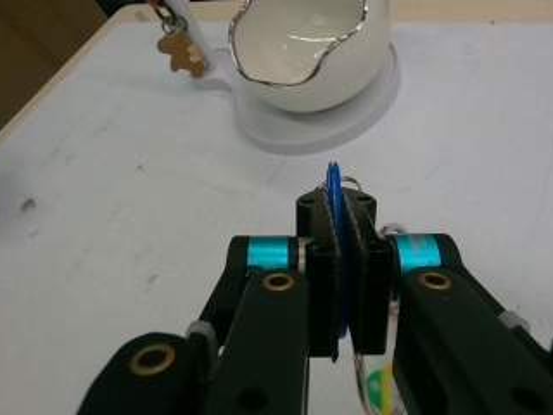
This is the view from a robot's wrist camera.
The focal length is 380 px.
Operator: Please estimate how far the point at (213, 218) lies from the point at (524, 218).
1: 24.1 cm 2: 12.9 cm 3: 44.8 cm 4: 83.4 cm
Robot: 1: 24.1 cm
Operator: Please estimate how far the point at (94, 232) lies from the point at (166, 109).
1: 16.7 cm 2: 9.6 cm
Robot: 1: 16.7 cm
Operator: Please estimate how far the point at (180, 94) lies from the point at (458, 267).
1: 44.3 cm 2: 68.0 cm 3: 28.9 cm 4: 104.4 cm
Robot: 1: 44.3 cm
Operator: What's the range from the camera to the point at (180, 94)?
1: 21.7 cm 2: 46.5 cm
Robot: 2: 46.5 cm
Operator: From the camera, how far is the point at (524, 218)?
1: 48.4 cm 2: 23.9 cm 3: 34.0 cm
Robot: 2: 23.9 cm
